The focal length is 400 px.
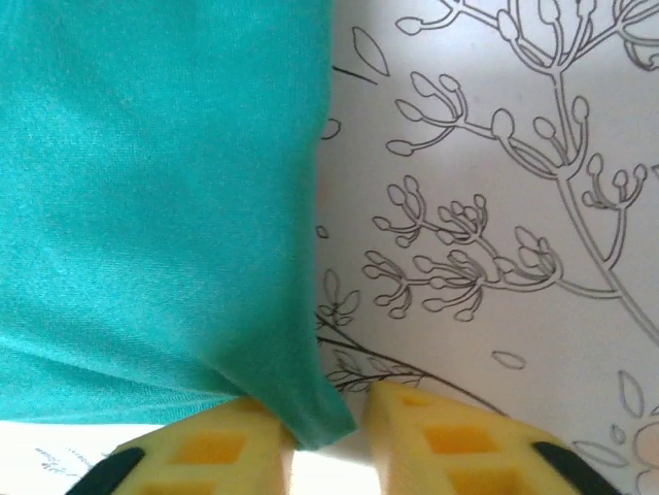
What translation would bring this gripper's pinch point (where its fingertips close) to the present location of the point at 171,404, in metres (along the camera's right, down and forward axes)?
(-0.039, 0.001, 0.000)

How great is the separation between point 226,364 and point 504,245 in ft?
0.20

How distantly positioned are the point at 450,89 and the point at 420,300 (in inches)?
1.70

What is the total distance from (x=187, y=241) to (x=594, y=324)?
84 mm

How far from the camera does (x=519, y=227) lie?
0.08 meters

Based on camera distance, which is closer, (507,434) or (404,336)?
(507,434)

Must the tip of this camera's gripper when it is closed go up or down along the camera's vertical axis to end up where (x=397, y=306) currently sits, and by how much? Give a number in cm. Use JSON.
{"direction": "up", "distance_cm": 2.3}

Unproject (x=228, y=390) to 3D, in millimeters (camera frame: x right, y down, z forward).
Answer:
(-23, 31, 86)

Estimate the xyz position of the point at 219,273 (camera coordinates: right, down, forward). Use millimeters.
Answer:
(-23, 5, 82)

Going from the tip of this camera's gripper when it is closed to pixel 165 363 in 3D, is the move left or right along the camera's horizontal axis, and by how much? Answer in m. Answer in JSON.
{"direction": "left", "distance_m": 0.038}

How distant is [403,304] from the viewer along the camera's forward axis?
0.09 metres

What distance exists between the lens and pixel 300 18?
77mm

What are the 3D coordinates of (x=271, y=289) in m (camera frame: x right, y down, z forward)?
(-0.012, 0.009, 0.082)

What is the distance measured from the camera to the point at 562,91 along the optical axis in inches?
2.91

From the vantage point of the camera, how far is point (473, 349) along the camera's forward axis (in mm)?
86

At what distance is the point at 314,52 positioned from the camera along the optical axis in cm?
7.7

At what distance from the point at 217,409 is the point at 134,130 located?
0.06 meters

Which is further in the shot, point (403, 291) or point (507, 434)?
point (403, 291)

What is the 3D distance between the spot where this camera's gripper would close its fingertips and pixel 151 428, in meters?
0.05

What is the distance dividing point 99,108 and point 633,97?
0.339ft

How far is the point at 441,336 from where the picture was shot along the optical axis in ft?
0.28

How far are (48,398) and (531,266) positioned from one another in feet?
0.38

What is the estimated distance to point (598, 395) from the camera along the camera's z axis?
82 millimetres

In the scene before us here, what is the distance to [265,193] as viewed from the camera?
0.08 meters
